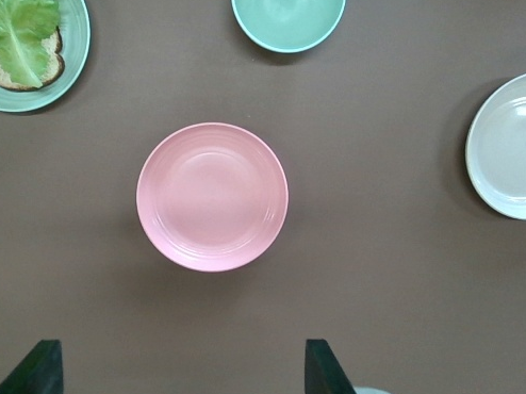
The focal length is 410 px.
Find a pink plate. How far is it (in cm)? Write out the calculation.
Pixel: (213, 198)
Opposite edges: (136, 197), (288, 197)
Size in pixels = 288 − 136 = 152 px
Real size ≈ 19.8 cm
Depth = focal length × real size / size in pixels = 410 × 19.8 / 152 = 53.4 cm
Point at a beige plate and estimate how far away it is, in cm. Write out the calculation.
Pixel: (513, 144)
Opposite edges: (506, 82), (506, 215)
Size in pixels = 215 − 82 = 133 px
Real size ≈ 17.4 cm
Depth = focal length × real size / size in pixels = 410 × 17.4 / 133 = 53.6 cm
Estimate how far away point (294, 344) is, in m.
0.60
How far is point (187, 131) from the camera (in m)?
0.53
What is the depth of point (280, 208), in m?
0.55
